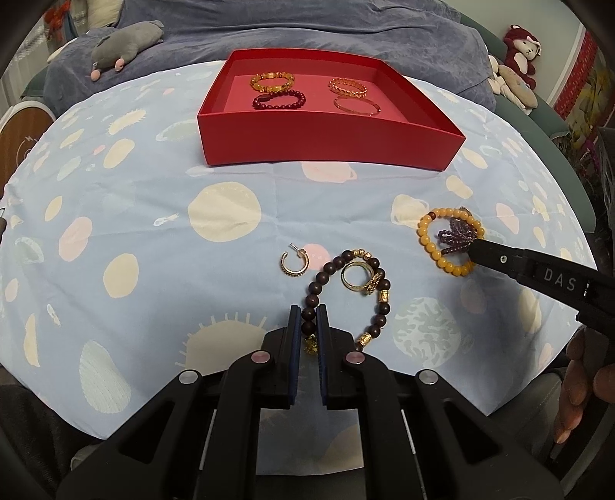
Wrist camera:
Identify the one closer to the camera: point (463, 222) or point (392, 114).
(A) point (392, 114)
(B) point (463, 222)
(B)
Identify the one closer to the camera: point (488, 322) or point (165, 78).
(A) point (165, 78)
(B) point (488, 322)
(B)
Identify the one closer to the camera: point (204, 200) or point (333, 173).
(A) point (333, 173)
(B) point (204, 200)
(B)
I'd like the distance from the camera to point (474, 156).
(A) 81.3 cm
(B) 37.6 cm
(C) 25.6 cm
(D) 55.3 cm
(C)
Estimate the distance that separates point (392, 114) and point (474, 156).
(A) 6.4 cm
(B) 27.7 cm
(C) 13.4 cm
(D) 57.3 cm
(C)
